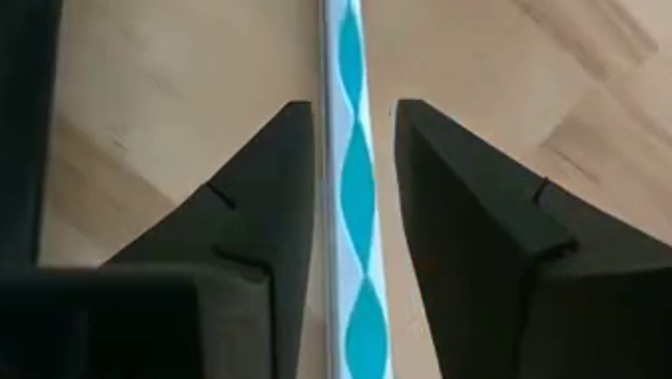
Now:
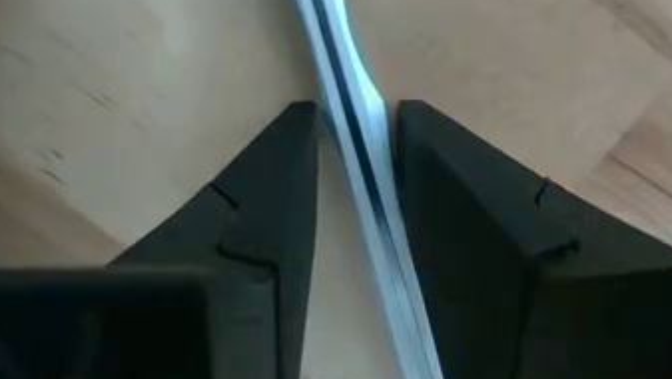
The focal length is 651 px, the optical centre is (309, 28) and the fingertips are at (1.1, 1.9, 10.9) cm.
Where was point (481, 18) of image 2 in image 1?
[456, 36]
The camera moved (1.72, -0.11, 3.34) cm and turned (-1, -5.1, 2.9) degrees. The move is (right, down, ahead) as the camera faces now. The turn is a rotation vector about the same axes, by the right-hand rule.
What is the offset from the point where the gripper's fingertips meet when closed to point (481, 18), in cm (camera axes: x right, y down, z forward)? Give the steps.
In image 1: (456, 36)
Lens distortion: small
Without the rotation = (456, 36) rotated by (1, 5.1, -2.9) degrees = (518, 16)
Shift in x = 518 - 481 = 37 px
Pixels from centre = 518 - 309 = 209 px
Depth = (focal length × move right - pixels from centre × move ahead) / shift = (651 × 1.72 - 209 × 3.34) / 37 = (1119.72 - 698.06) / 37 = 421.66 / 37 = 11.4 cm
Right of the camera = (x - centre x) × depth / focal length = (481 - 309) × 11.4 / 651 = 3.0 cm
Down from the camera = (y - centre y) × depth / focal length = (18 - 28) × 11.4 / 651 = -0.2 cm
From the fingertips = (right, down, depth) - fingertips = (3.0, -0.2, 11.4) - (1.1, 1.9, 10.9) = (1.9, -2.1, 0.5) cm
If I closed now, would that point be between the fingertips? maybe
